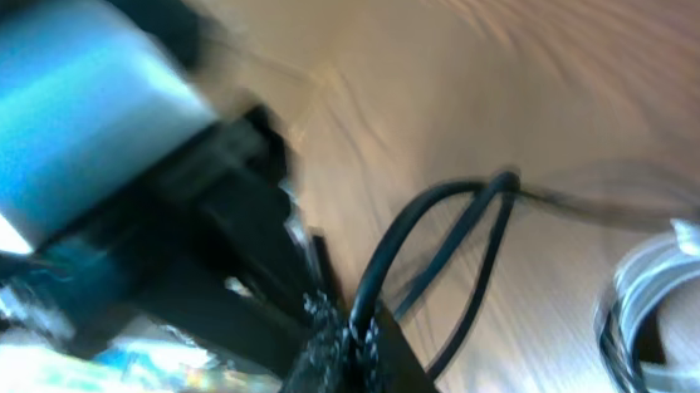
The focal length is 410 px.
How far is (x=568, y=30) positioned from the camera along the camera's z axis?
338mm

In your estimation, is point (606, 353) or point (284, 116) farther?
point (284, 116)

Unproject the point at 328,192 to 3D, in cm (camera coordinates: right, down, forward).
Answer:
(-3.7, -0.7, 71.0)

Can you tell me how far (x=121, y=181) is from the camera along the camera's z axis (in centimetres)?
7.2

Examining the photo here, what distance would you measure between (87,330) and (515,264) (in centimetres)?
30.2

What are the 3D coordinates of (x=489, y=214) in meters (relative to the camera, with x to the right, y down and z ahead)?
(0.126, 0.016, 0.371)

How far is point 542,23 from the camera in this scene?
0.37 m

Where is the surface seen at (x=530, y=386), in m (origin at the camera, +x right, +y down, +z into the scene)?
(0.130, 0.136, 0.295)

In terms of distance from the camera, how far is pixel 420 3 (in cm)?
57.9

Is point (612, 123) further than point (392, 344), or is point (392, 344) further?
point (612, 123)

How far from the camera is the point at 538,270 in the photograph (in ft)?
1.02

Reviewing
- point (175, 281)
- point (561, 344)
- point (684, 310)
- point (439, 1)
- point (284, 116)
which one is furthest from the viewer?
point (284, 116)

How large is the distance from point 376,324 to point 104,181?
56 millimetres

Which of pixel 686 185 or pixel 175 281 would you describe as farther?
pixel 686 185

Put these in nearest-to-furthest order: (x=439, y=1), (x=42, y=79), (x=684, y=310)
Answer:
(x=42, y=79), (x=684, y=310), (x=439, y=1)

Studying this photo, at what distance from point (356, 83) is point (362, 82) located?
0.083 feet

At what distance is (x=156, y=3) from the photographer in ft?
0.29

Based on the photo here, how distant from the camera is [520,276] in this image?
1.062 feet

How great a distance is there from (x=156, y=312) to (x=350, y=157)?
1.851 feet

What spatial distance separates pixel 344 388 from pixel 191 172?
0.313ft

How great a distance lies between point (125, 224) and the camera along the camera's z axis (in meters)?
0.12

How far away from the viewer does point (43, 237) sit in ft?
0.22

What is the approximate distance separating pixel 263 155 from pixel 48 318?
81 mm
